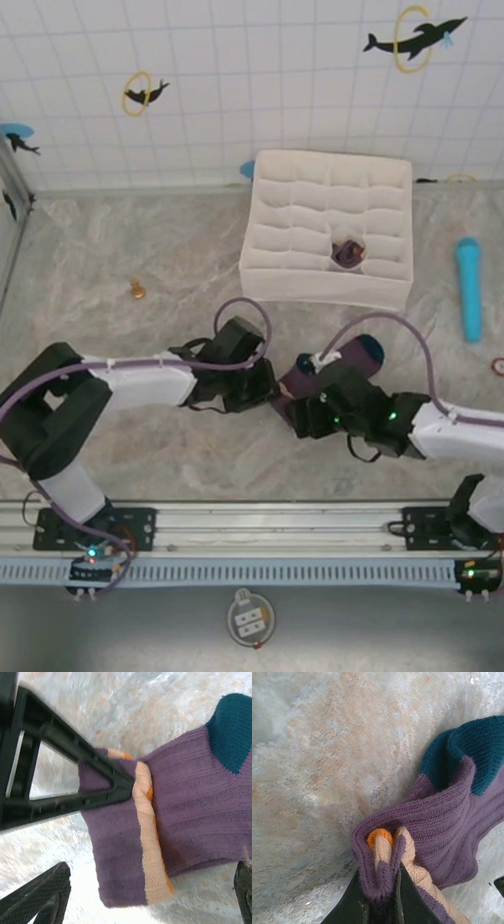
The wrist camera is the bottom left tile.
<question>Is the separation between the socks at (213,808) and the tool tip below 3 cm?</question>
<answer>No</answer>
